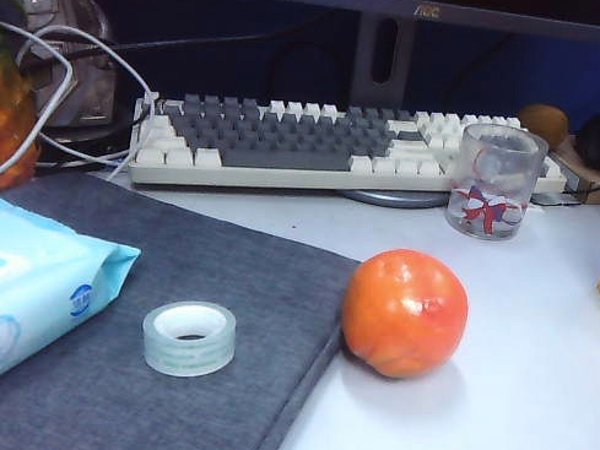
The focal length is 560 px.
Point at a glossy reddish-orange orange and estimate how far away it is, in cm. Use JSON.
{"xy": [406, 304], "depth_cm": 30.4}
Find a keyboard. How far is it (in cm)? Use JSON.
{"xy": [210, 140], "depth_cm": 52.6}
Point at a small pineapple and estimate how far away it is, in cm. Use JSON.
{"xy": [6, 91], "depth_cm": 39.5}
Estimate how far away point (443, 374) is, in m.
0.357
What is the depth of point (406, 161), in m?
0.560
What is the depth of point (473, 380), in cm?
35.7
